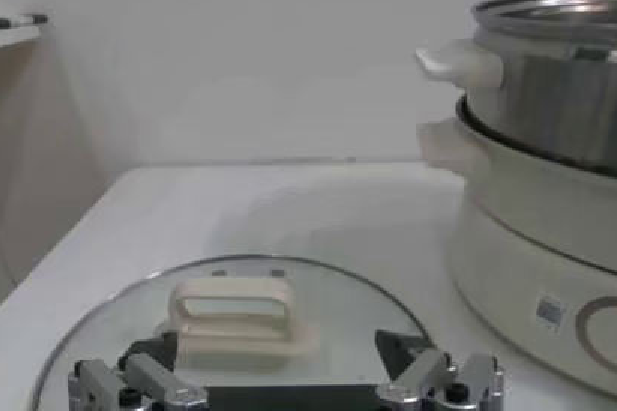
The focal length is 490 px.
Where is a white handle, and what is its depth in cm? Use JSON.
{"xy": [460, 62], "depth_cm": 31.0}
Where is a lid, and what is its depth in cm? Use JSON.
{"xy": [340, 303], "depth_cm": 40.9}
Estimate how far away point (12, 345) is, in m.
0.40
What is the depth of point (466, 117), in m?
0.35
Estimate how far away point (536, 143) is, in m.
0.28
